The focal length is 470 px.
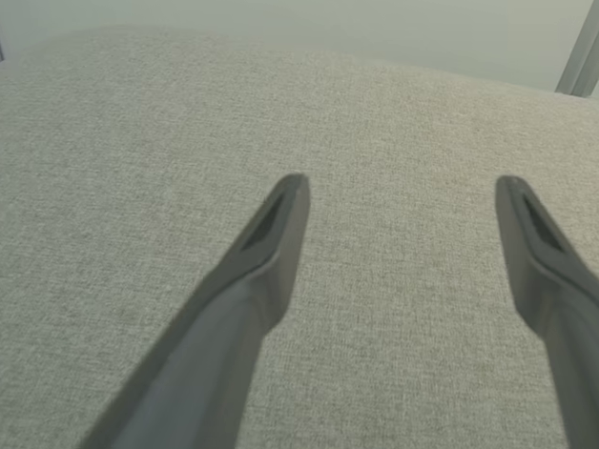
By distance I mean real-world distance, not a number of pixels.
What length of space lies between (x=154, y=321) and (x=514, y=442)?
0.502ft

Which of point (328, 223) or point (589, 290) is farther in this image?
point (328, 223)

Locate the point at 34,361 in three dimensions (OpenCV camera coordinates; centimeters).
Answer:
(-9.8, 5.1, 20.0)

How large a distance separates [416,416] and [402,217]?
0.352 ft

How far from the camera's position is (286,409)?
18.8cm

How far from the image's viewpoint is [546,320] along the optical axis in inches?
2.91

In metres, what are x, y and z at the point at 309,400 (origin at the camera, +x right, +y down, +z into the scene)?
(0.005, 0.067, 0.190)

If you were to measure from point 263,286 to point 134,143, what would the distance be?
242 millimetres

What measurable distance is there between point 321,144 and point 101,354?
17.1 centimetres

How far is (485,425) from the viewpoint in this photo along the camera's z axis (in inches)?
7.24

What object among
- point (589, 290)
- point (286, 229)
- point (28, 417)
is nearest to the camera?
point (589, 290)

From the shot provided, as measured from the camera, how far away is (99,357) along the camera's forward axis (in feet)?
0.659

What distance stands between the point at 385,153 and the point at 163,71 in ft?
0.635

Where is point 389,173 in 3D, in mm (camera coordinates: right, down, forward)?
(56, -32, 286)

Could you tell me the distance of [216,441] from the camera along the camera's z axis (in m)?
0.070

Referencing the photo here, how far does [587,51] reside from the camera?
2.201ft

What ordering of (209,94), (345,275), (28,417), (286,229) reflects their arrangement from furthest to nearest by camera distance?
(209,94), (345,275), (28,417), (286,229)

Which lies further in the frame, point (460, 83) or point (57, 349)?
point (460, 83)

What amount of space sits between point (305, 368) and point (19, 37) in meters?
0.871

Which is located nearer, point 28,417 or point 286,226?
point 286,226

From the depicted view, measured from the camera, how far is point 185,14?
0.751 meters

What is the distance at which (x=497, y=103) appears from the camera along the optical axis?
1.243 feet

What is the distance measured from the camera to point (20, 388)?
19.4 centimetres
